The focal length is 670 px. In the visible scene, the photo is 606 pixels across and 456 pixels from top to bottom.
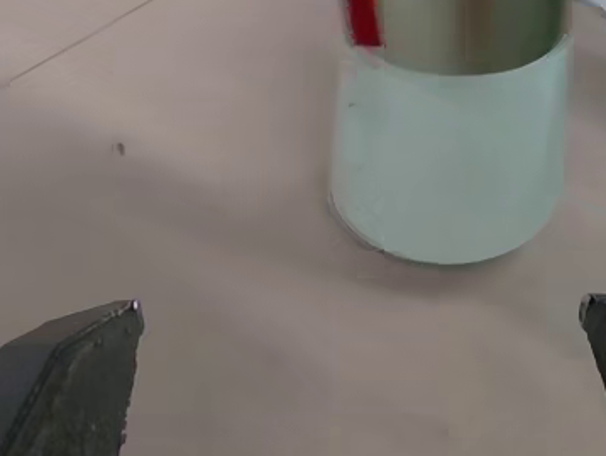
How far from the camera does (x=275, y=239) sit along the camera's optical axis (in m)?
0.239

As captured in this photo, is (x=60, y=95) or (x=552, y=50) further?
(x=60, y=95)

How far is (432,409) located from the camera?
0.197 m

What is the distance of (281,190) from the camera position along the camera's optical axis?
0.256 m

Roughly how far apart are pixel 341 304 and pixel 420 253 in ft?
0.112

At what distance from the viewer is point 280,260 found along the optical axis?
23.3 cm

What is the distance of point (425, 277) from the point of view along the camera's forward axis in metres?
0.234

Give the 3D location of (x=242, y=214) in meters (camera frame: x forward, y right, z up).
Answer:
(0.246, -0.022, 0.005)

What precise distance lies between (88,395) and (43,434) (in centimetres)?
1.3

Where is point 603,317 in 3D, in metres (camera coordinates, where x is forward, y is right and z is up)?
(0.096, 0.045, -0.013)

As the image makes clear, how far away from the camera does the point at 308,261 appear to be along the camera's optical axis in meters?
0.234

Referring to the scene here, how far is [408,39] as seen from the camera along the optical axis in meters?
0.185

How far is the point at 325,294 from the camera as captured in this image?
22.5 centimetres

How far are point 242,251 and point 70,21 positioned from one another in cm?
16.4

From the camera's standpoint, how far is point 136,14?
1.088 feet

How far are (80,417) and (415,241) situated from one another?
169 mm

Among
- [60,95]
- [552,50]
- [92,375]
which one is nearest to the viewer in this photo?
[92,375]

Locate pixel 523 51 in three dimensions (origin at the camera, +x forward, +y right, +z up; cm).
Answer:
(19.0, 6.3, 5.0)

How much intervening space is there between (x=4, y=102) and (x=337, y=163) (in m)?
0.143

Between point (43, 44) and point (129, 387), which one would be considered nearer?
point (129, 387)

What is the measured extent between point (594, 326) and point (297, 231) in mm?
152

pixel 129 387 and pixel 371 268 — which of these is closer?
pixel 129 387

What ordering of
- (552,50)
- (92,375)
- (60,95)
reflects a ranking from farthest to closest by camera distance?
(60,95), (552,50), (92,375)
